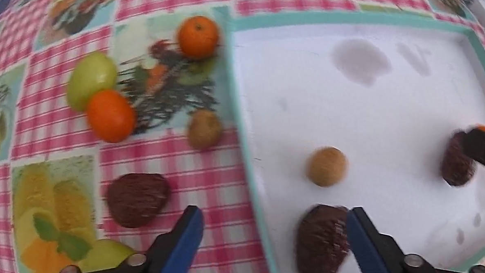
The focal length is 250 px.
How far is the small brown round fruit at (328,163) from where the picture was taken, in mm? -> 156mm from the camera.
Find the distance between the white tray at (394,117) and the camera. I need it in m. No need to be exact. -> It's 0.20m away.
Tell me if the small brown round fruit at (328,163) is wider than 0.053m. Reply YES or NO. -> NO
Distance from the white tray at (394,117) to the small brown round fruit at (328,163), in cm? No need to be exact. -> My estimate is 9cm.
